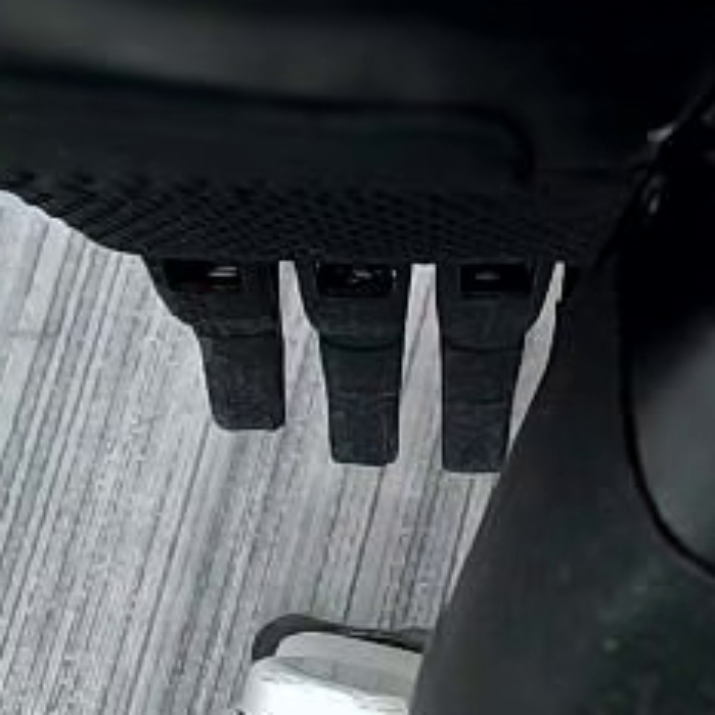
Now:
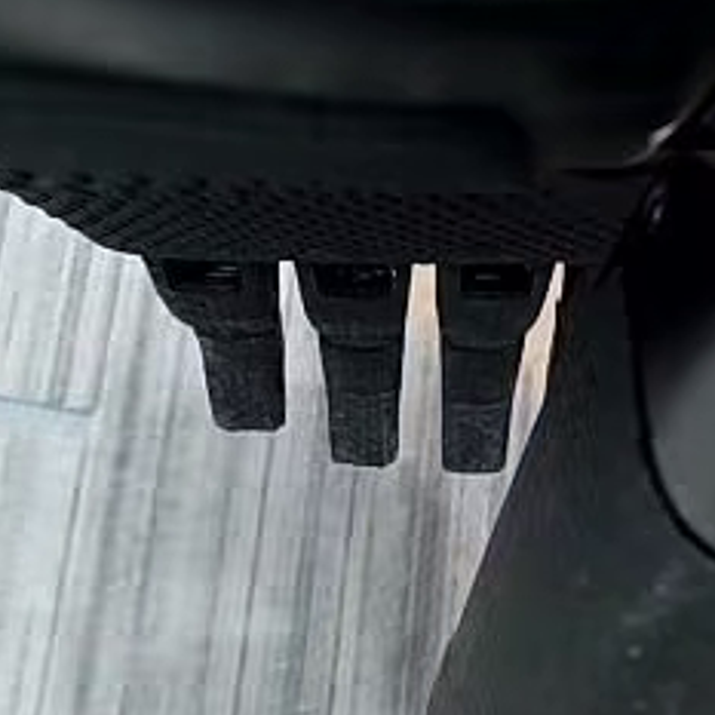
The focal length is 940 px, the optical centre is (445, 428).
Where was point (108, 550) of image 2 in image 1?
hidden
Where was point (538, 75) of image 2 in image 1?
on the gripper
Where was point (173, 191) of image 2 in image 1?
on the gripper
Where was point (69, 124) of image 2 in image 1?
on the gripper
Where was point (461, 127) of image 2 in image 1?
on the gripper
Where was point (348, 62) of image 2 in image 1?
on the gripper
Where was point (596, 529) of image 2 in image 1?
on the gripper
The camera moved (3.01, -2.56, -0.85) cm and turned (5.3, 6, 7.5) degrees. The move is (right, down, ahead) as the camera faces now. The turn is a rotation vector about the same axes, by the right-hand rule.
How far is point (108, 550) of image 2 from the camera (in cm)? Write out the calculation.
Same point in image 1: hidden, so can't triangulate
Depth ≈ 58.2 cm
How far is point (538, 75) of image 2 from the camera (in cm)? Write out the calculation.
Same point in image 1: it moves with the camera, so can't triangulate
Depth ≈ 5.5 cm
